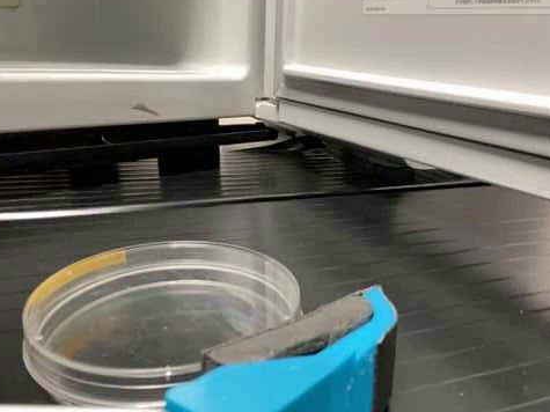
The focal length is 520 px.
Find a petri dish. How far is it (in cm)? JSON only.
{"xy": [158, 316], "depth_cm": 21.4}
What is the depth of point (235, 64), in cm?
48.7
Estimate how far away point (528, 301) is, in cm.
25.0
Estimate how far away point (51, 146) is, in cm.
37.7
